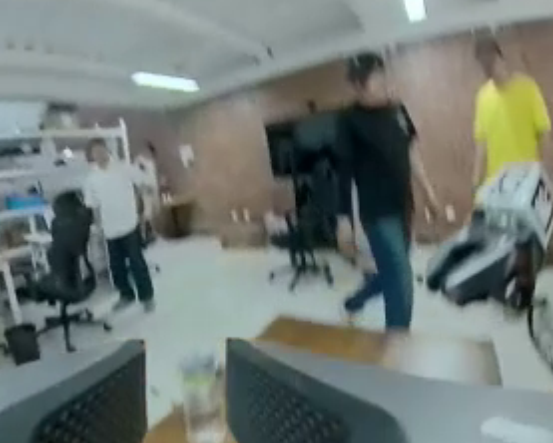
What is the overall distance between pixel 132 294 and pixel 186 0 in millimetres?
2972

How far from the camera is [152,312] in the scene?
2.472m

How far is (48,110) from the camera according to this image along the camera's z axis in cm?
259.5

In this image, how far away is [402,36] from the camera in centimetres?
335.2

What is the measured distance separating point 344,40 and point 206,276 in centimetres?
345.7

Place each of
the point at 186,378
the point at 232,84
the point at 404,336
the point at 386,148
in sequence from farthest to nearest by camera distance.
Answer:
the point at 232,84, the point at 386,148, the point at 404,336, the point at 186,378

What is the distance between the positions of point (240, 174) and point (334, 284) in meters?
2.525

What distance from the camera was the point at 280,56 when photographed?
4.023 m

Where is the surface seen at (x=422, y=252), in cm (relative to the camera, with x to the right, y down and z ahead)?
(172.3, 37.4, 360.6)

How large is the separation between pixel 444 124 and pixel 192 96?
12.589 feet

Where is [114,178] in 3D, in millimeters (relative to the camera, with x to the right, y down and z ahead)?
(-1380, -363, 2305)

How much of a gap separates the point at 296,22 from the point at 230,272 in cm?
318.6

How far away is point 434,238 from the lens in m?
3.838

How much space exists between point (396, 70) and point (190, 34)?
2.605 meters

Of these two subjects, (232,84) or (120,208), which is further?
(232,84)

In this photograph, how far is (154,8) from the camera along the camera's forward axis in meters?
2.160

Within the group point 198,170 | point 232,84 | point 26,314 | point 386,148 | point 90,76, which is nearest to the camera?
point 386,148

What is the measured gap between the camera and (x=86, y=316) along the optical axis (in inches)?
89.04

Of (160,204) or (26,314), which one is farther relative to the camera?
(160,204)

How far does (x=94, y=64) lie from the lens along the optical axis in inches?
119.49

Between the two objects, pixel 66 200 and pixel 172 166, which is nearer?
pixel 66 200

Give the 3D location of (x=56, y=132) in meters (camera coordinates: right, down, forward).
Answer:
(-2.389, -0.982, 2.617)

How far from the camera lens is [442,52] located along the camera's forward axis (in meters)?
3.295
